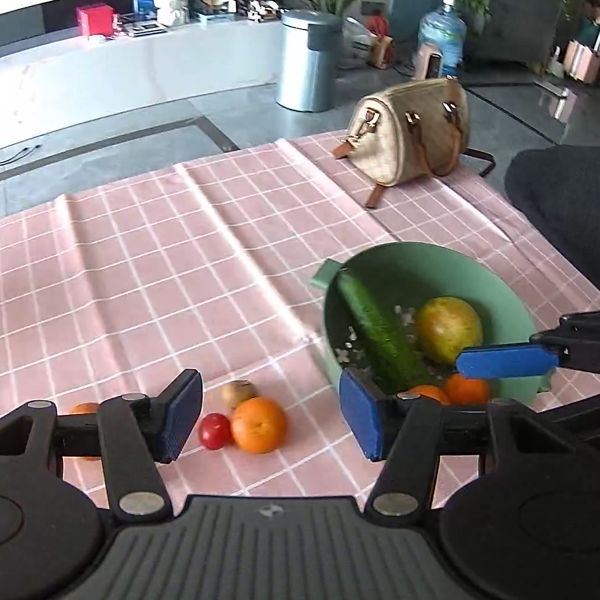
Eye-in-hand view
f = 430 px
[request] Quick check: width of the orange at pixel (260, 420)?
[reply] 4.1 cm
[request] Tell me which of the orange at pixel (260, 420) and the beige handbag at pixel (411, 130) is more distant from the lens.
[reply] the beige handbag
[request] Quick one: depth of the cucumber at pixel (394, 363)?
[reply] 32.5 cm
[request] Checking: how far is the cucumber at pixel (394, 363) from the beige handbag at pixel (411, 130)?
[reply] 35.2 cm
